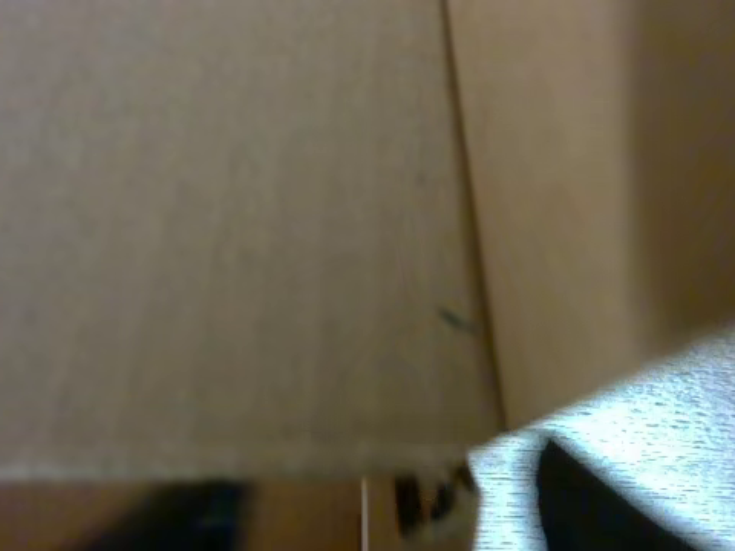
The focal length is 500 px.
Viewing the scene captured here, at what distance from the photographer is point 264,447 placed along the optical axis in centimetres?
8.1

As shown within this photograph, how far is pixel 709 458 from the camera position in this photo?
147 millimetres

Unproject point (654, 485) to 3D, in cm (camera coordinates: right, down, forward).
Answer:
(9.0, 6.6, 14.9)

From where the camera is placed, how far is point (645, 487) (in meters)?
0.149

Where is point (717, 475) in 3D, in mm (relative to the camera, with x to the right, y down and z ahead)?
(110, 63, 149)

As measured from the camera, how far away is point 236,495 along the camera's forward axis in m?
0.083

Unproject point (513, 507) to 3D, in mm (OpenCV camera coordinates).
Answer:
(46, 72, 152)

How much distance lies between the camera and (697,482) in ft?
0.490

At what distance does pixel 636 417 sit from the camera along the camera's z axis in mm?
142

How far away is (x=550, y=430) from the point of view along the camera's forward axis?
0.468 ft

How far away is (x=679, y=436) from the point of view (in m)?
0.144

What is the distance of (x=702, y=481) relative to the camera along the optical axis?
0.489 feet
